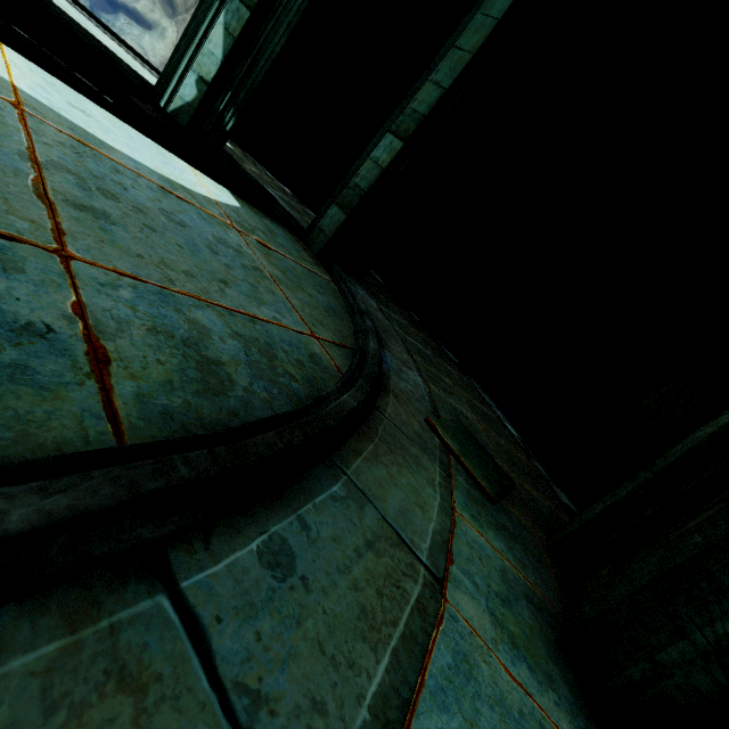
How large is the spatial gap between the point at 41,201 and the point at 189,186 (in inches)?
85.3

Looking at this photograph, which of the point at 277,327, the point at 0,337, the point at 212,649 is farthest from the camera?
the point at 277,327

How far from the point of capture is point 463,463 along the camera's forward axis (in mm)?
2748

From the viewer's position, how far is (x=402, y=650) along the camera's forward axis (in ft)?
3.65

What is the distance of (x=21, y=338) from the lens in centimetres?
108

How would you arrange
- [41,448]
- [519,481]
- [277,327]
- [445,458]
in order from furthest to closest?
[519,481] → [445,458] → [277,327] → [41,448]

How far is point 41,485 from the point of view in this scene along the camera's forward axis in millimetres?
716

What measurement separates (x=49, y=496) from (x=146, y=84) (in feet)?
25.6

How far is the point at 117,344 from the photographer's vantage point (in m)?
1.33

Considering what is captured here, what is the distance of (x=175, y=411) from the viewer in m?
1.29

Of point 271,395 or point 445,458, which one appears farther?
point 445,458

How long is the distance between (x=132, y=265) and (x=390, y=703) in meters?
2.01

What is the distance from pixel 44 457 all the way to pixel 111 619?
377 millimetres

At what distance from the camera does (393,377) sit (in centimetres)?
329

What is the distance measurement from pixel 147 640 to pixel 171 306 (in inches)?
56.1

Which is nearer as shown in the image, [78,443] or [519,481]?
[78,443]

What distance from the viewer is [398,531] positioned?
1.56 metres

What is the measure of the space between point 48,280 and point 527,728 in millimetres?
2298

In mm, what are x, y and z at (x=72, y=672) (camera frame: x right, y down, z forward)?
(-488, 515, 609)

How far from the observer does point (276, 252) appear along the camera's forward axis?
13.2ft

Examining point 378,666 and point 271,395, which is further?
point 271,395

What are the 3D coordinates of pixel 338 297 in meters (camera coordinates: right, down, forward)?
(-0.32, -0.82, 4.50)

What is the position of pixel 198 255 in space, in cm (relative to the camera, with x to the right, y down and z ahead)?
(-112, -73, 246)
